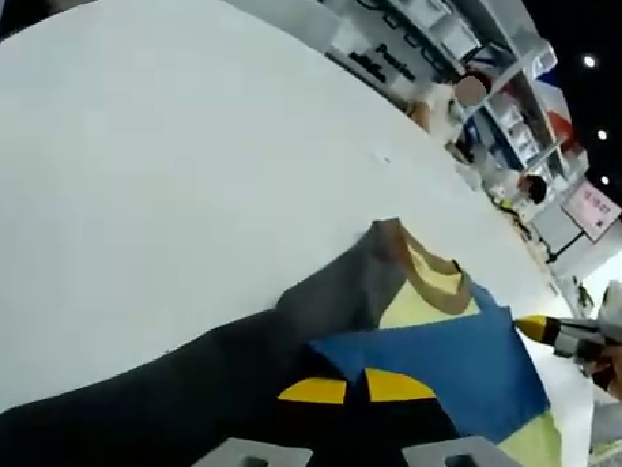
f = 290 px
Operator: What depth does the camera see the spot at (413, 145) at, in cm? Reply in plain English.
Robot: I'd say 61.9 cm.
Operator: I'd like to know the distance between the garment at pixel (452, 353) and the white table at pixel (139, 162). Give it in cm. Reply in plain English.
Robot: I get 23.0 cm.
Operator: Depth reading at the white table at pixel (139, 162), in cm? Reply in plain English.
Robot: Estimated at 13.0 cm.
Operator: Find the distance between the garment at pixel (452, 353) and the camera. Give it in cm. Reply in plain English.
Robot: Approximately 17.4 cm.
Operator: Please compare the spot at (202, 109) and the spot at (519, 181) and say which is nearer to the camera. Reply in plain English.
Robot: The spot at (202, 109), by the look of it.
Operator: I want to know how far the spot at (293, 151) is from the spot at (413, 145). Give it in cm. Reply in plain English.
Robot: About 47.9 cm apart.
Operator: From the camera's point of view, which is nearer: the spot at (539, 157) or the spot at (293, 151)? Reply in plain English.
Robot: Pretty sure it's the spot at (293, 151).
